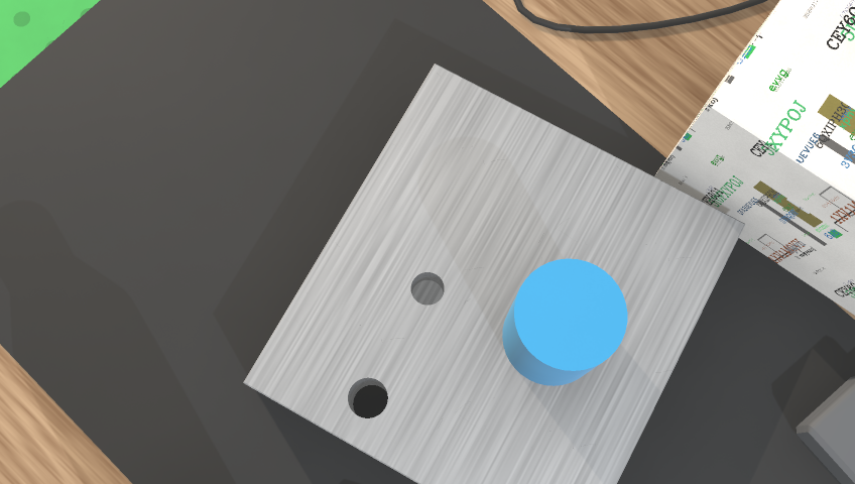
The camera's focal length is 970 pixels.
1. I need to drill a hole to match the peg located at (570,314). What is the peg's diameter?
4.1 centimeters
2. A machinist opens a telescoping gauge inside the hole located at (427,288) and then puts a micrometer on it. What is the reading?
1.4 centimeters
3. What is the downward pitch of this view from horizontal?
76 degrees
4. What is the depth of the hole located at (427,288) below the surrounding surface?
1.6 centimeters
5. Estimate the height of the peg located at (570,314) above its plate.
5.4 centimeters
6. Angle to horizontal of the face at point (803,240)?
90 degrees
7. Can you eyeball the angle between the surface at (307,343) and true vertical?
90 degrees
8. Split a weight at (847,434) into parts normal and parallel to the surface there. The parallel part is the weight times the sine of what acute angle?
0 degrees
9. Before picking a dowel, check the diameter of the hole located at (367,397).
1.6 centimeters
